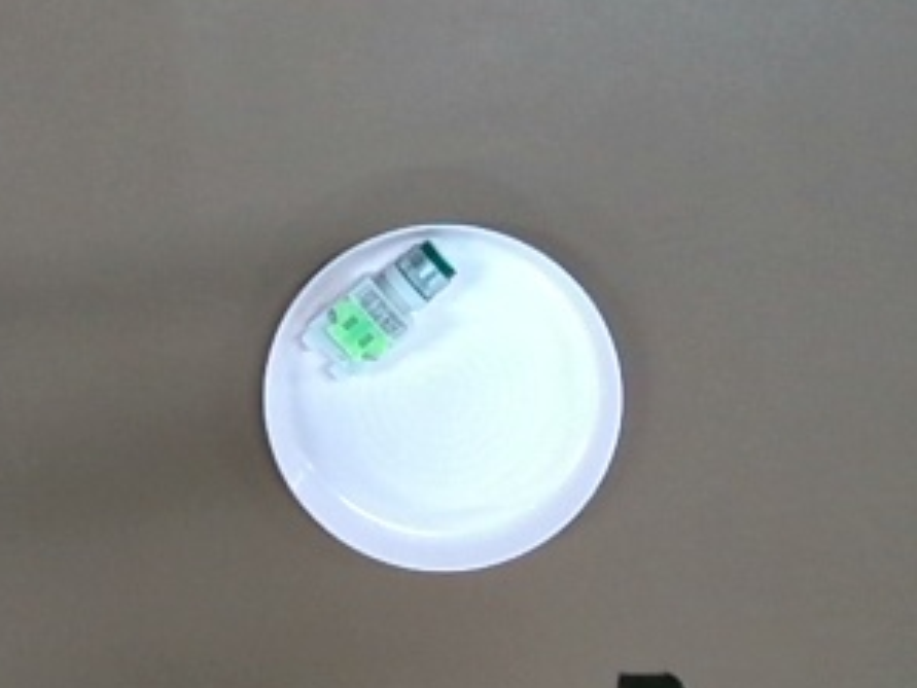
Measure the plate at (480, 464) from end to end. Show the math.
True size ~ 18.6 cm
Endpoints: (263, 399), (622, 399)
Size in the image = 622 - 263 = 359 px
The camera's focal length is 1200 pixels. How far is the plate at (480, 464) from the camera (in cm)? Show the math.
Depth = focal length * true size / size in the image = 1200 * 18.6 / 359 = 62.2 cm
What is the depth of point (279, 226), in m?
0.629
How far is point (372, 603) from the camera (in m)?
0.655
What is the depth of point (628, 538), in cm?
64.0
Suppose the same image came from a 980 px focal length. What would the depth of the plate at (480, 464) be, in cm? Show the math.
Depth = focal length * true size / size in the image = 980 * 18.6 / 359 = 50.8 cm
